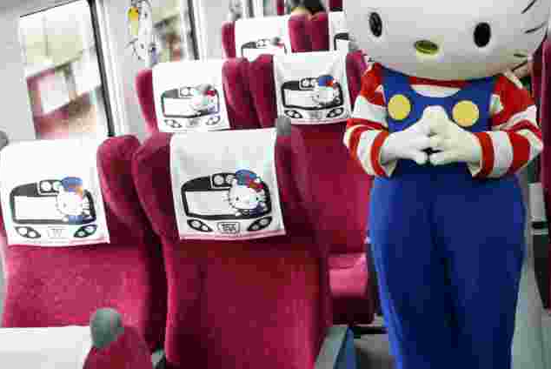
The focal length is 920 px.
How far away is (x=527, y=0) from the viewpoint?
8.24 ft

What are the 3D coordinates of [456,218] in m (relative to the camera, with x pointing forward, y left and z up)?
(2.65, -0.52, -0.10)

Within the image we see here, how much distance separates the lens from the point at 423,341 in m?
2.85

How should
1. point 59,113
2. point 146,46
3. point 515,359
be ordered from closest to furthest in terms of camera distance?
point 515,359 → point 59,113 → point 146,46

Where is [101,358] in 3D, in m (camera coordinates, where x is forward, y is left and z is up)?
(1.37, 0.26, -0.26)

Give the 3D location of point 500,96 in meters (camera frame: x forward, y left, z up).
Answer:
(2.68, -0.65, 0.26)

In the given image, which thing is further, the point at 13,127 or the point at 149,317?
the point at 13,127

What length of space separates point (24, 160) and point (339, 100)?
1.56 meters

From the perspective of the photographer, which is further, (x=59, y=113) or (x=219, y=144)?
(x=59, y=113)

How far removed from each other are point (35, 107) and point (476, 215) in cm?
265

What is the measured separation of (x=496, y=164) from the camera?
257 cm

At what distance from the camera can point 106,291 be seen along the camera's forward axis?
282 cm

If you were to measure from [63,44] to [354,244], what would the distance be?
1.97m

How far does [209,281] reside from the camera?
2726 mm

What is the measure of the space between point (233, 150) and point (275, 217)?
0.22m

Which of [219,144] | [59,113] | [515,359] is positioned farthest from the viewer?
[59,113]

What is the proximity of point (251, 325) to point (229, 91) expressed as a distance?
69.6 inches

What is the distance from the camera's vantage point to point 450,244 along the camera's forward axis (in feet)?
8.79

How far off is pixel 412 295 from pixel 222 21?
5.61m

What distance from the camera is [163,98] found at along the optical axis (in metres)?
4.34

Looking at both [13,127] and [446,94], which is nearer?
[446,94]

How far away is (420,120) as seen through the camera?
8.77ft

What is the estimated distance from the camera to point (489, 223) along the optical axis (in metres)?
2.64
